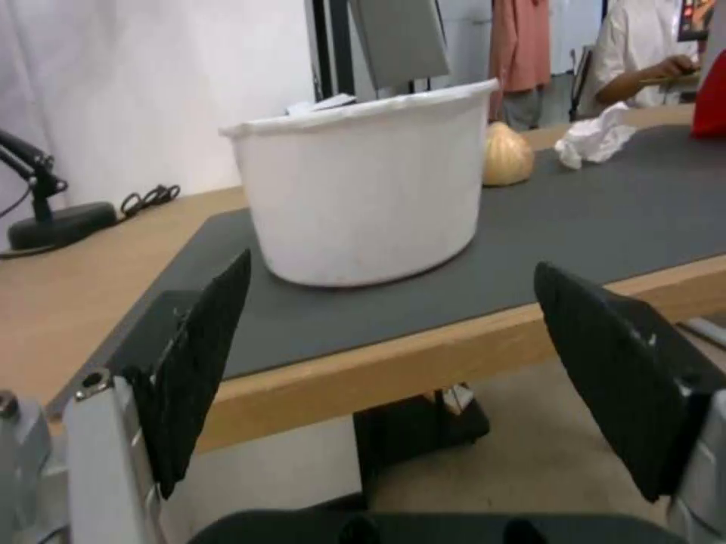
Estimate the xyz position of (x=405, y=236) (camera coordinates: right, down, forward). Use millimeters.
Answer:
(30, -19, 250)

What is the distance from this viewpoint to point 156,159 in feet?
2.641

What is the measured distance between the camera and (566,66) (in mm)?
2975

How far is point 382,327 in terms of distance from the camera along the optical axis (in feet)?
0.712

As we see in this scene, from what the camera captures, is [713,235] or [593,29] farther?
[593,29]

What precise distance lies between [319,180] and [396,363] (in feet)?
0.317

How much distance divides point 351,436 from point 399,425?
298 millimetres

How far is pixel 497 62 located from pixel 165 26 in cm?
184.1

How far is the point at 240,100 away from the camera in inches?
31.73

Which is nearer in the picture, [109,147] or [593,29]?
[109,147]

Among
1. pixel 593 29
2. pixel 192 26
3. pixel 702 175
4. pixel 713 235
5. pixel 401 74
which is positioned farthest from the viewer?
pixel 593 29

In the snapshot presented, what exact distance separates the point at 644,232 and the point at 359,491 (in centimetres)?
95.9

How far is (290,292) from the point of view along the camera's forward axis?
0.276 m

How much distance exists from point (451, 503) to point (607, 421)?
1.086m

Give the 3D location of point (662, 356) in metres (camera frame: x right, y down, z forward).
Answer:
(0.063, 0.013, 0.076)

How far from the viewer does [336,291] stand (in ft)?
0.873

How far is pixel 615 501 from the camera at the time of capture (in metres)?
0.981

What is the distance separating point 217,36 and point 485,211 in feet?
2.220

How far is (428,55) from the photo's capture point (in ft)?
5.777

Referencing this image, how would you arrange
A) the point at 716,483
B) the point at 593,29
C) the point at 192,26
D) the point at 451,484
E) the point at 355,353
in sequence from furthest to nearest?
the point at 593,29 > the point at 451,484 > the point at 192,26 > the point at 355,353 > the point at 716,483

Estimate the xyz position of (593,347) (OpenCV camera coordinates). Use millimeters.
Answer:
(60, 15, 94)

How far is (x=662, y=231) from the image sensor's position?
26.2 centimetres
